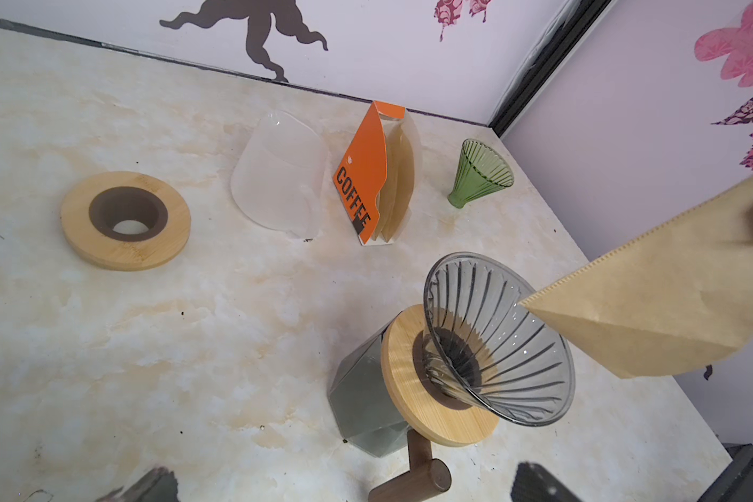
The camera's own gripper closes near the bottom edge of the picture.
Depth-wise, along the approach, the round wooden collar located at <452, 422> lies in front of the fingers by eleven centimetres.
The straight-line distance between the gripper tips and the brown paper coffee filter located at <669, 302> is seventeen centimetres.
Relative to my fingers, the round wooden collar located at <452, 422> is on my right.
